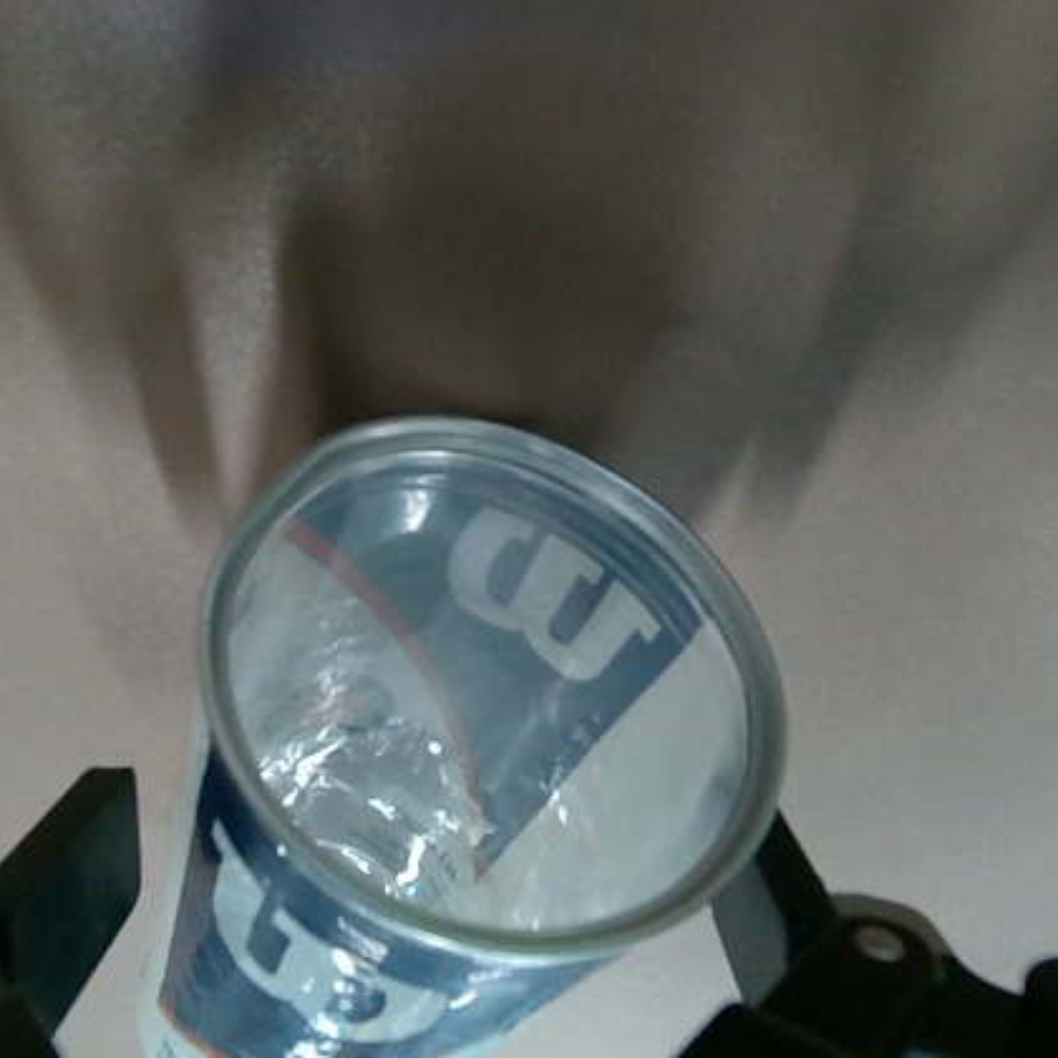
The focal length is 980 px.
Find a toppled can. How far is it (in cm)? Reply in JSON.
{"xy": [497, 729], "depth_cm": 16.2}
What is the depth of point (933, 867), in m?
0.28
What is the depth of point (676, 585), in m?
0.14
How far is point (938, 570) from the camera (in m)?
0.18
